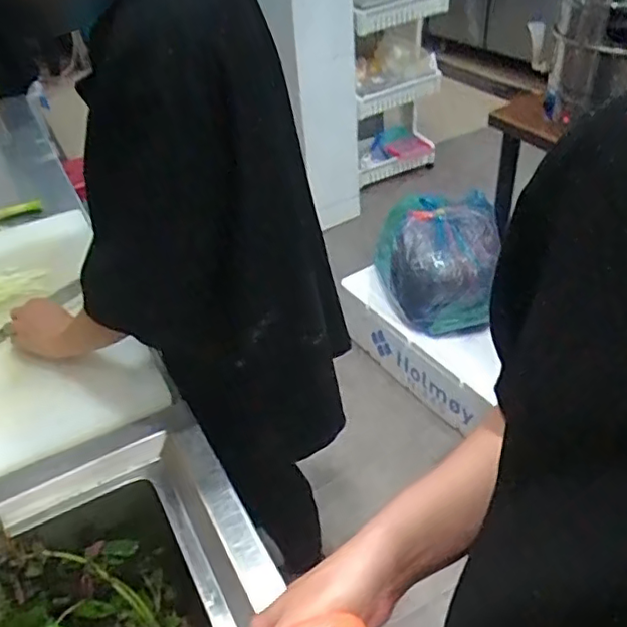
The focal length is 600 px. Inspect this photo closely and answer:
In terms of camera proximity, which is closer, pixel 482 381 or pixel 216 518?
pixel 216 518

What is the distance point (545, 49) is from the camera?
1.554m

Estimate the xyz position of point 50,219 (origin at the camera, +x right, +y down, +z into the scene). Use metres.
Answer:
(-0.530, -0.189, 1.203)

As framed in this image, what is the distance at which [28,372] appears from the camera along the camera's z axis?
80.9 centimetres

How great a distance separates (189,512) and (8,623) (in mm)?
234

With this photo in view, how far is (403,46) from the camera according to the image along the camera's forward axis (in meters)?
2.672

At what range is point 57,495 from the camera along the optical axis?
719 mm

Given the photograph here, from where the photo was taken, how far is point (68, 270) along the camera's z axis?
3.331 ft

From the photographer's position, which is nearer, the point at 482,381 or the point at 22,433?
the point at 22,433

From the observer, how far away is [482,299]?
1.701 m

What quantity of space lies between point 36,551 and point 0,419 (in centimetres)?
18.0

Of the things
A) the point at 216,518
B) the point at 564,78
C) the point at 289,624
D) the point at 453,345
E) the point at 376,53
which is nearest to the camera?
the point at 289,624

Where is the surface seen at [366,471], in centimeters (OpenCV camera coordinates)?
(15.3, 45.8, 172.8)

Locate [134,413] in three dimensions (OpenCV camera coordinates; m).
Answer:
(-0.239, 0.133, 0.796)

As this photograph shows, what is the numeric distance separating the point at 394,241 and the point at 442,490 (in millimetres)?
1386

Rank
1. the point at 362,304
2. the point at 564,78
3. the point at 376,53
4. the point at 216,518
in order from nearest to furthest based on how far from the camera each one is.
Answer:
the point at 216,518 < the point at 564,78 < the point at 362,304 < the point at 376,53

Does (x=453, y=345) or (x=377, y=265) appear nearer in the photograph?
(x=453, y=345)

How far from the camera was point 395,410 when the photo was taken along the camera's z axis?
5.987 ft

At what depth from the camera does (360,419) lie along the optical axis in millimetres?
1806

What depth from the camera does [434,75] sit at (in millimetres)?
2734

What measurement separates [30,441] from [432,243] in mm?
1188

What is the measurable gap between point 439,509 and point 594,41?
4.767 feet

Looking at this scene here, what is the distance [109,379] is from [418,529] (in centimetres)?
54.3
